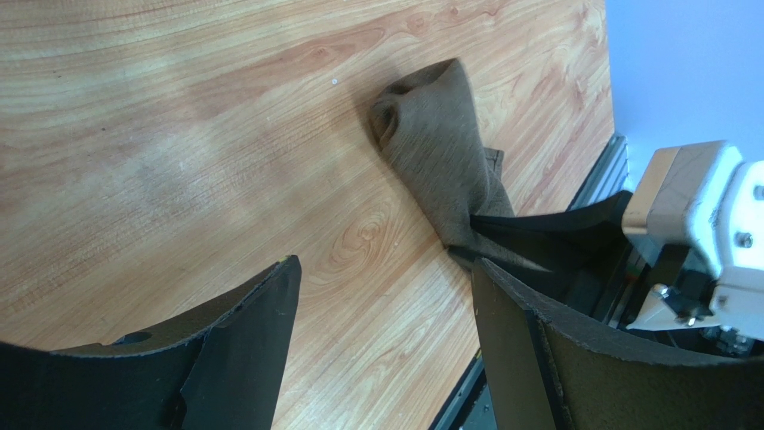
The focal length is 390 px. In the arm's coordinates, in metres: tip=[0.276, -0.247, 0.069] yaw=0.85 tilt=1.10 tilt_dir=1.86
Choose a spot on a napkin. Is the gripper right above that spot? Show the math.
Napkin: at (443, 162)
Where the gripper would land: (294, 254)
Offset right in the image: about 0.096 m
Offset up in the image: about 0.053 m
Image right, in the arm's axes = (cos(yaw), sin(yaw)) = (cos(0.85), sin(0.85)) = (0.660, 0.751)
Image up, in the arm's axes = (-sin(yaw), cos(yaw)) = (-0.751, 0.660)
Move = offset right * image right + offset up * image up = 0.096 * (0.660, 0.751) + 0.053 * (-0.751, 0.660) = (0.024, 0.107) m
Target = tip + move = (0.276, -0.247) + (0.024, 0.107) = (0.300, -0.140) m
Distance to move = sqrt(0.024^2 + 0.107^2) = 0.110 m
Lined up (within 0.02 m)? 0.110 >= 0.02, so no
